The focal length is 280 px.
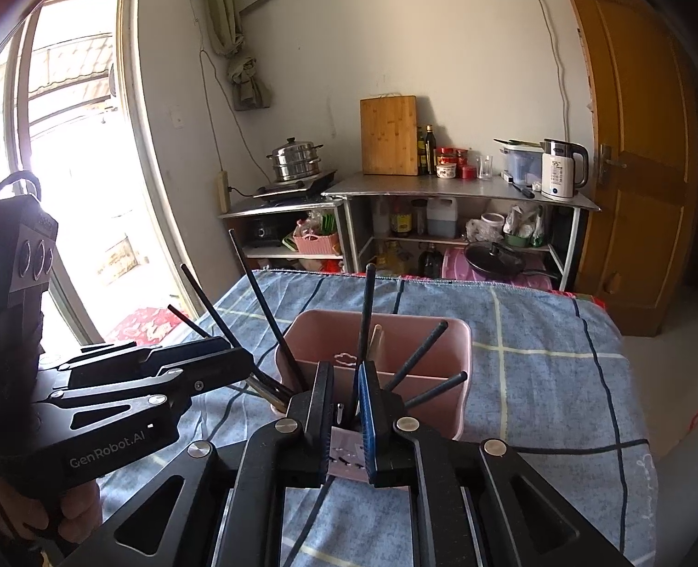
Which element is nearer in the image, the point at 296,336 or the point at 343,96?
the point at 296,336

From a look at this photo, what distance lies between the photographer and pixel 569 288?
1069 millimetres

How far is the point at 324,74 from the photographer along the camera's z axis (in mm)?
1294

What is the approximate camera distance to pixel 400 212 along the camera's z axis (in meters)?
1.456

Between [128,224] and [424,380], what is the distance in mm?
4060

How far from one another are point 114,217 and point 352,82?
2861 millimetres

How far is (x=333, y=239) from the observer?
4.295ft

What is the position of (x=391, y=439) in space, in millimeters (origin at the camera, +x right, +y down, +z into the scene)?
(13, 45, 73)

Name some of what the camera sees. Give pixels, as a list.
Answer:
- black chopstick [367,308]

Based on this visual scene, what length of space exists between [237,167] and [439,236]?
3.980 feet

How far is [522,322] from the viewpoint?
37.9cm

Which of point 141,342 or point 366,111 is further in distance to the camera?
point 141,342

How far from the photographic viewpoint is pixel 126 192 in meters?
2.226

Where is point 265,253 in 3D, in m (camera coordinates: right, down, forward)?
(-0.456, -0.165, 1.500)

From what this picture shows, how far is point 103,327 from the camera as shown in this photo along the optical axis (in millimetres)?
1939

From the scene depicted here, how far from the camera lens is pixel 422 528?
0.040m

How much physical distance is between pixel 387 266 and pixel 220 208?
3.244 feet

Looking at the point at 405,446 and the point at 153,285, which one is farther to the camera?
the point at 153,285
